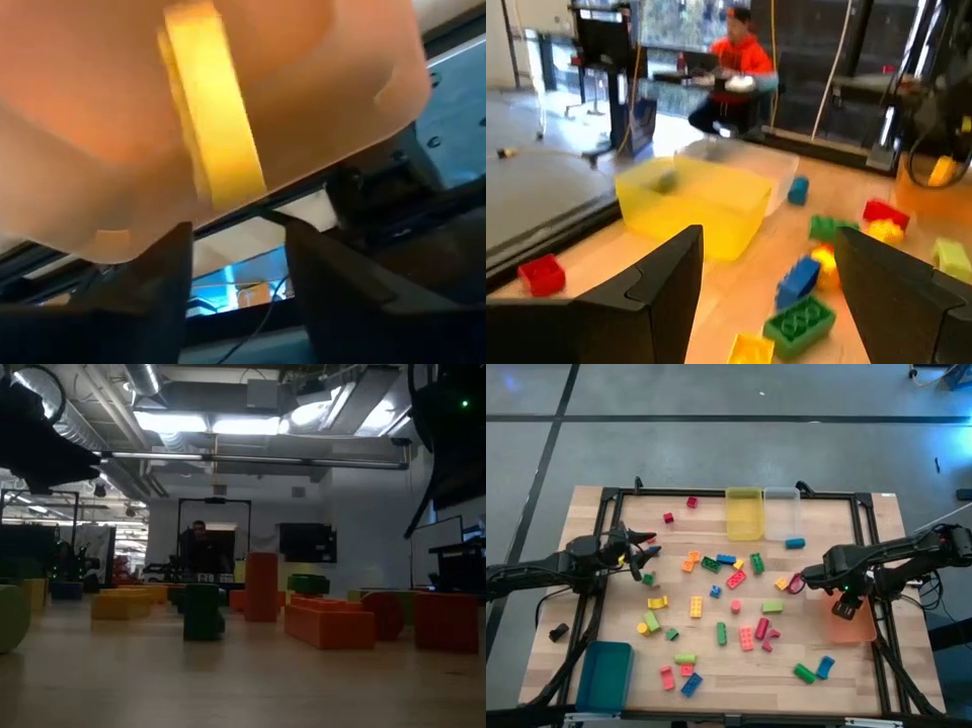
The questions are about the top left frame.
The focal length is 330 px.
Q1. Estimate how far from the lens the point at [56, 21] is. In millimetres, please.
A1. About 140 millimetres

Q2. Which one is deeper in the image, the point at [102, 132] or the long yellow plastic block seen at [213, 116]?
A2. The point at [102, 132]

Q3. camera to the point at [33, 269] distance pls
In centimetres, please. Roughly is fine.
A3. About 29 centimetres

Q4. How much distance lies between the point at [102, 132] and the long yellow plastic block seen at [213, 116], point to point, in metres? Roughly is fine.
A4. About 0.12 metres

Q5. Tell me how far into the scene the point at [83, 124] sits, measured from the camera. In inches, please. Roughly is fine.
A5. About 7 inches

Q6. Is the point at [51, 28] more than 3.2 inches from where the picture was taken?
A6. Yep

